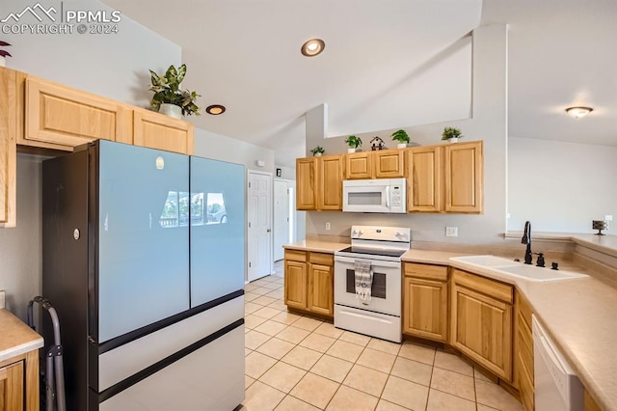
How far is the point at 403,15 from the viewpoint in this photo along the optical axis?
2344 millimetres

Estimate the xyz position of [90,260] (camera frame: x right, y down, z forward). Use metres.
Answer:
(-1.00, 0.25, 1.19)

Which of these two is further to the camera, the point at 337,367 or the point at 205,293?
the point at 337,367

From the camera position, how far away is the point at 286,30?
7.79 feet

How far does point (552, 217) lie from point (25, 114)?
7139 mm

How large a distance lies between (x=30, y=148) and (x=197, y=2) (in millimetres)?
1493

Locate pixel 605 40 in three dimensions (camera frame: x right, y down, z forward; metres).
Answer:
(2.55, -1.42, 2.22)

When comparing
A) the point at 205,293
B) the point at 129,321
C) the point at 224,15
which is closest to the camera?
the point at 129,321

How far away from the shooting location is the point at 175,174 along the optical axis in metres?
1.49

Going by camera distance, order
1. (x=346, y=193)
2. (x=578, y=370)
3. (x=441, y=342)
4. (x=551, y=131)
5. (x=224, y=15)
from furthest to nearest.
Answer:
(x=551, y=131) > (x=346, y=193) > (x=441, y=342) > (x=224, y=15) > (x=578, y=370)

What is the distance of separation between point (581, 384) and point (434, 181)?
7.21 feet

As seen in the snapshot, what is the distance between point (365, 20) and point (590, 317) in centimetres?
262

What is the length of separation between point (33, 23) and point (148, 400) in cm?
218

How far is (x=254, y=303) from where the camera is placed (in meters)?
3.91

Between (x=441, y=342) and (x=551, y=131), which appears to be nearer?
(x=441, y=342)

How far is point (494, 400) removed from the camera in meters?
1.95

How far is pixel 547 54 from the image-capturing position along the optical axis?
2.56 meters

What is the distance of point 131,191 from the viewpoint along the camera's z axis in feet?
4.22

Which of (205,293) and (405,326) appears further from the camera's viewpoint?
(405,326)

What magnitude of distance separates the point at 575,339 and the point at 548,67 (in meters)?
2.94

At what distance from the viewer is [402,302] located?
9.06 feet

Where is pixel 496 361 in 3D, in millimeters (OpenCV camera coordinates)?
(1494, 1234, 2057)

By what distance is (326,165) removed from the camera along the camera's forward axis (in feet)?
11.7
